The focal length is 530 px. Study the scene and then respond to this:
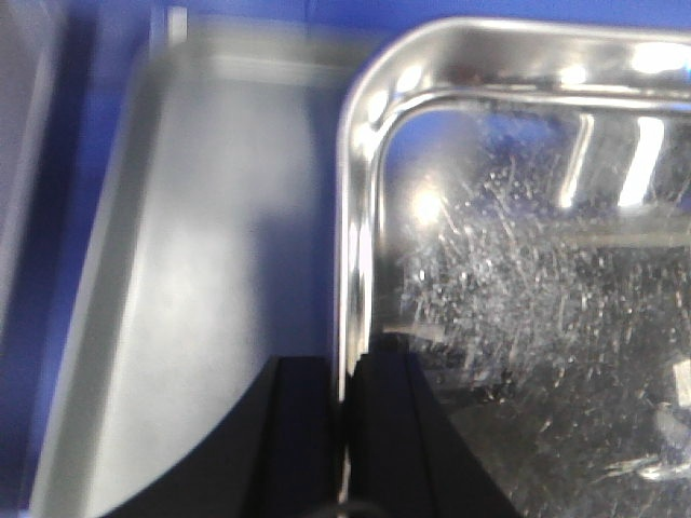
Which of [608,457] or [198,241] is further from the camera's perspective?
[198,241]

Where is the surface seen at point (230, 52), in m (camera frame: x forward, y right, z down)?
(0.213, -0.041, -0.073)

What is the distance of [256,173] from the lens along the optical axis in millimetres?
198

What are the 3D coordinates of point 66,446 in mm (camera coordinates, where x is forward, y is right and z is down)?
(152, -75, 59)

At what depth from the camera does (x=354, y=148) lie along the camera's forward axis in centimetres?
15.9

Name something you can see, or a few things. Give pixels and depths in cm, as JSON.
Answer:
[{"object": "held tray", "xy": [518, 281], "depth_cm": 15.4}]

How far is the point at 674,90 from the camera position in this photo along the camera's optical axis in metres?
0.173

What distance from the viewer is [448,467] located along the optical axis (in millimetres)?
74

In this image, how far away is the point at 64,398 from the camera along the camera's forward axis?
0.152 m

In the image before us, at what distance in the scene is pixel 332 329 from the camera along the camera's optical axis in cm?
13.3

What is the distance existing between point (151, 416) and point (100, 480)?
0.022 m

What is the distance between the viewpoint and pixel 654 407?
0.152 m

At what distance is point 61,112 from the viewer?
0.645 ft

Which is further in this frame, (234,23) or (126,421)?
(234,23)

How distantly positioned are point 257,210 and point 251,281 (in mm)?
26

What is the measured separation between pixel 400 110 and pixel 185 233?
8.6 cm

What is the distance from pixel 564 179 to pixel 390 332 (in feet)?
0.245

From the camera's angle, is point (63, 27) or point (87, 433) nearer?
point (87, 433)
